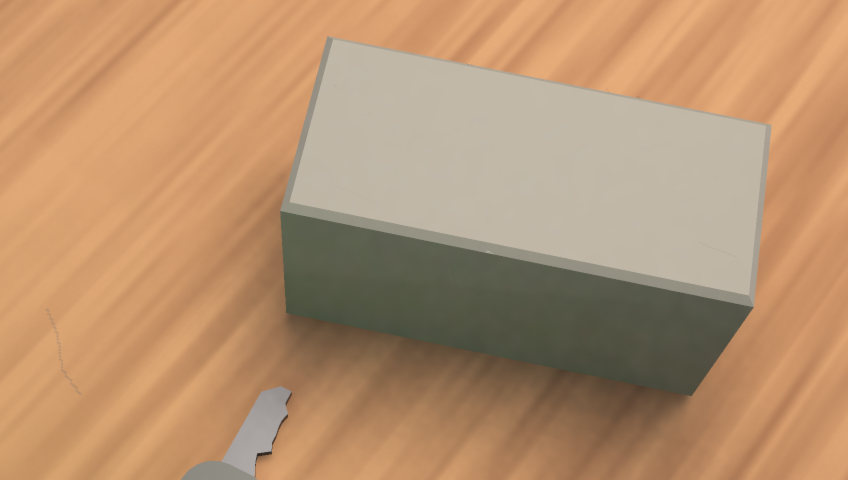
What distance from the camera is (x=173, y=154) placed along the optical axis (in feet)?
1.08

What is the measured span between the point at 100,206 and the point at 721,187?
14.0 cm

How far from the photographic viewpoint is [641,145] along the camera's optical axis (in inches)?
10.89

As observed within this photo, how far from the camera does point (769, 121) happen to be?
343 millimetres

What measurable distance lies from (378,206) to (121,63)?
0.10m

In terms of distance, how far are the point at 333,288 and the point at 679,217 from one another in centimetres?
7.3

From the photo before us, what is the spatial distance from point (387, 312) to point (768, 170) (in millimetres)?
102

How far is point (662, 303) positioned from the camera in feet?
0.89

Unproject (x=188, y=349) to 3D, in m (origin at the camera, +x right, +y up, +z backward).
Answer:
(-0.051, -0.024, -0.308)

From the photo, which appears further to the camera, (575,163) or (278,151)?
(278,151)

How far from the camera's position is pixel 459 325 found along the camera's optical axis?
299 mm

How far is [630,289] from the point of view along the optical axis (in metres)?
0.27

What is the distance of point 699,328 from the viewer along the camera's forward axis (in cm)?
27.8

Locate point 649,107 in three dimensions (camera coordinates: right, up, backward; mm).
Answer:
(45, 26, -281)

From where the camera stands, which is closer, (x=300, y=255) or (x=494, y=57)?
(x=300, y=255)

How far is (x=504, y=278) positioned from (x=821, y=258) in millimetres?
93

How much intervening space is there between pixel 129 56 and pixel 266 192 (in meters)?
0.05

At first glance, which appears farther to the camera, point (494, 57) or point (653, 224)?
point (494, 57)

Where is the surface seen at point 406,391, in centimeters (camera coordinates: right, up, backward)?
(-0.4, -3.3, -30.7)

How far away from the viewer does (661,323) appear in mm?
279

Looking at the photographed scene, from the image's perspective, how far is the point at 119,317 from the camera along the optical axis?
31.0 centimetres
